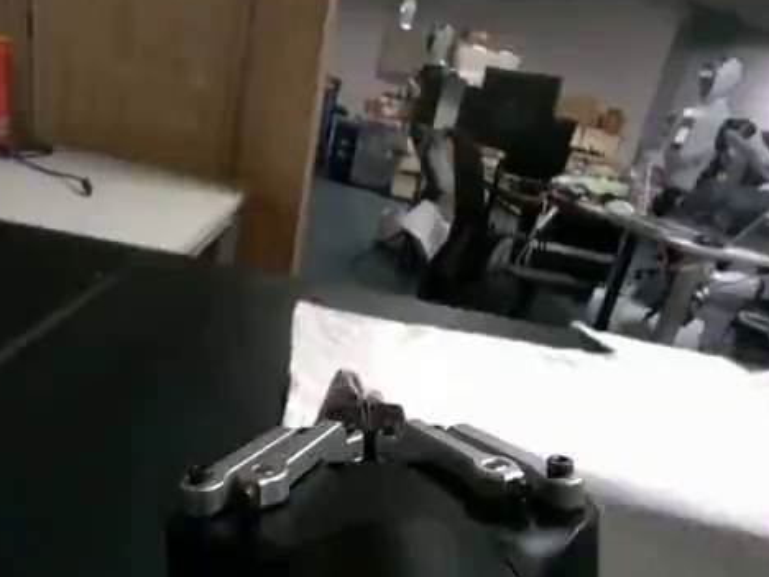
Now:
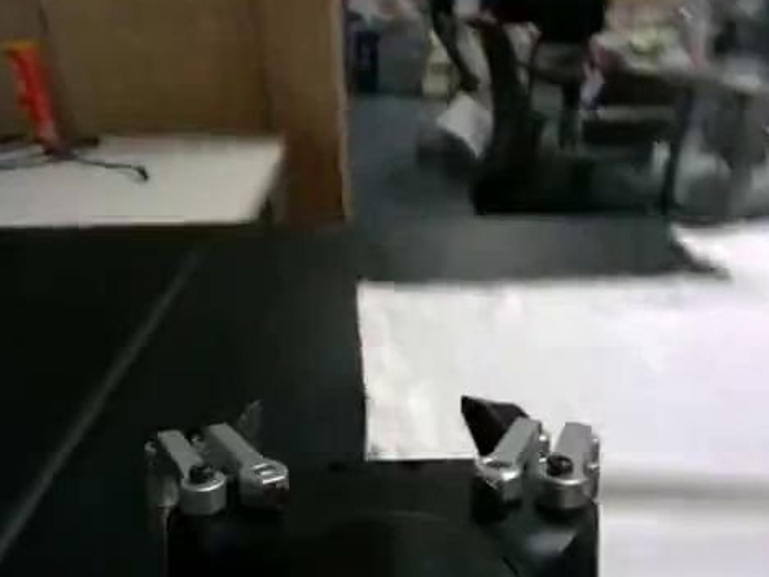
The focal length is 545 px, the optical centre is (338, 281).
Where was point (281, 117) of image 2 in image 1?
[247, 172]
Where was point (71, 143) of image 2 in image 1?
[20, 145]
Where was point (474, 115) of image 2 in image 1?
[433, 223]
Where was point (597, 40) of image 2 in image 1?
[556, 179]
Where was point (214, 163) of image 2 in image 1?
[166, 196]
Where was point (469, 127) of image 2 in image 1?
[427, 232]
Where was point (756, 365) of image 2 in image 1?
[690, 503]
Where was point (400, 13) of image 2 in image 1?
[382, 118]
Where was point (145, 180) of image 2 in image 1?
[87, 194]
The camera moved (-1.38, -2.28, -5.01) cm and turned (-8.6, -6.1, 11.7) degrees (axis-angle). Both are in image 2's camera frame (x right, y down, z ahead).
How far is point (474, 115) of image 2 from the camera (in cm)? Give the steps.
Match in image 1: (433, 223)
Lens distortion: small
Without the rotation = (433, 223) rotated by (8.6, 6.1, -11.7) degrees = (474, 111)
Disparity in y = 111 - 115 = -4 px, too small to triangulate
Depth ≈ 353.8 cm
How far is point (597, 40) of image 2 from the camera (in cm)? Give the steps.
Match in image 1: (556, 179)
Lens distortion: small
Without the rotation = (556, 179) rotated by (8.6, 6.1, -11.7) degrees = (602, 31)
Disparity in y = 31 - 40 = -9 px, too small to triangulate
Depth ≈ 235.7 cm
